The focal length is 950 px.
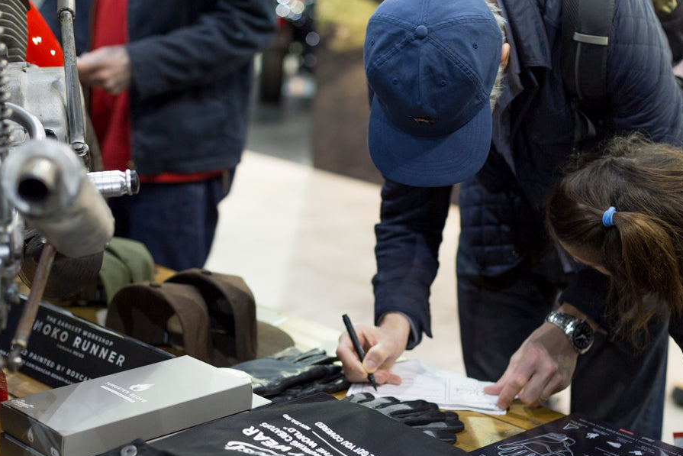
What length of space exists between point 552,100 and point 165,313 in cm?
83

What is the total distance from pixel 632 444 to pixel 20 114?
1.02 m

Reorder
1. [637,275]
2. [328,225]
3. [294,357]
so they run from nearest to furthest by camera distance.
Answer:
[637,275] < [294,357] < [328,225]

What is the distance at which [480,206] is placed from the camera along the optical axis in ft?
6.60

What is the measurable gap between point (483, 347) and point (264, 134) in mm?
6597

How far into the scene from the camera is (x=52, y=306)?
1.78 meters

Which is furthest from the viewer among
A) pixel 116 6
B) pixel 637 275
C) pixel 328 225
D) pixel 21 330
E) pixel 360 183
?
pixel 360 183

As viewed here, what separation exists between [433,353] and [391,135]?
2.25 meters

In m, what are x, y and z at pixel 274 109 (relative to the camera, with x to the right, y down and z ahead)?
(-0.68, -1.21, 9.79)

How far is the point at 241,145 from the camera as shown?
9.13ft

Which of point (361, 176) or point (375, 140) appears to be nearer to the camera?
point (375, 140)

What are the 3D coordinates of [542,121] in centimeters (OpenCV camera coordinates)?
(36, -19, 172)

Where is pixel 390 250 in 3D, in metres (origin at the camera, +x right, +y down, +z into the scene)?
(0.10, 0.05, 1.91)

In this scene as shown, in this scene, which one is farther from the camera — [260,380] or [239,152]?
[239,152]

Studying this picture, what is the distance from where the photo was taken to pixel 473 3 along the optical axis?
58.9 inches

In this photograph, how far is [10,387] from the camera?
1.69 metres

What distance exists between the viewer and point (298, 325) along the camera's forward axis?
2.06 meters

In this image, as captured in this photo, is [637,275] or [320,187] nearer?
[637,275]

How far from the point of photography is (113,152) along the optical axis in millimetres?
2665

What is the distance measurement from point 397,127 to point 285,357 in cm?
48

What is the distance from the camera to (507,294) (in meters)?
2.04

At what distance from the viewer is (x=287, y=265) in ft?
16.1

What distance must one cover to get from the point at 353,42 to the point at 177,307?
204 inches
